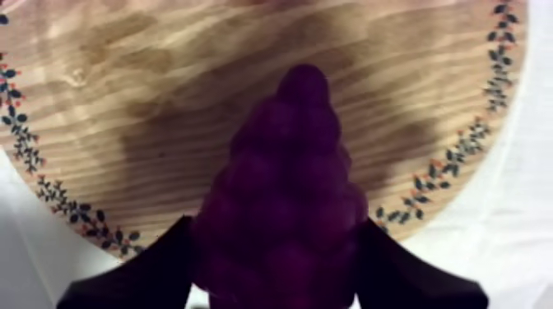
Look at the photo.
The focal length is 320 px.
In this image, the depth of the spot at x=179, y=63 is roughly 13 cm.
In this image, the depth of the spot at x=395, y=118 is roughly 15 cm.
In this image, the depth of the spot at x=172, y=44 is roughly 13 cm.
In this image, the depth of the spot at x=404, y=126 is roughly 15 cm.
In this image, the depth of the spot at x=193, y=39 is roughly 13 cm.
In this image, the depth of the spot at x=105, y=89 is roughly 13 cm.
